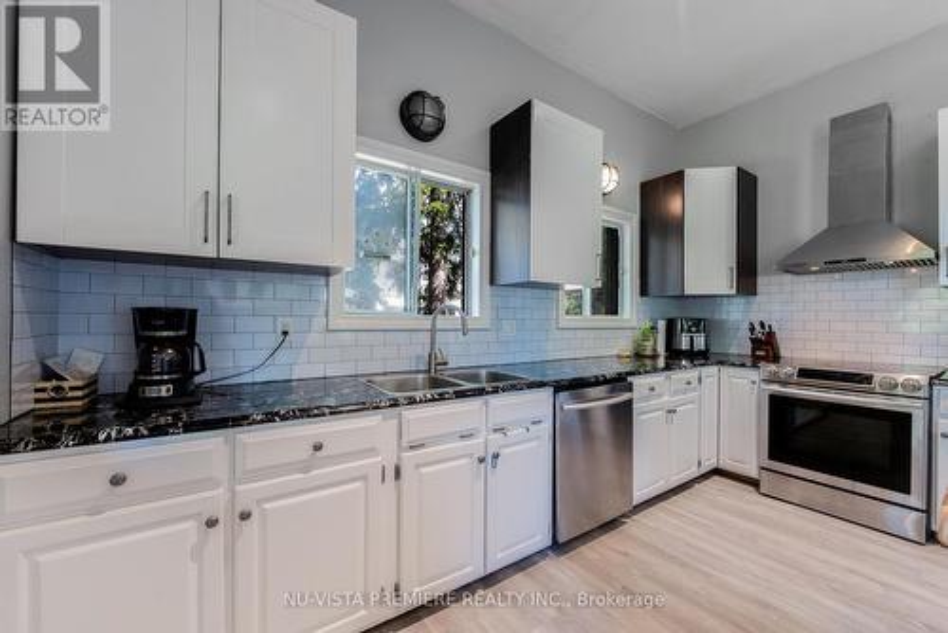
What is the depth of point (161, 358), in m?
1.447
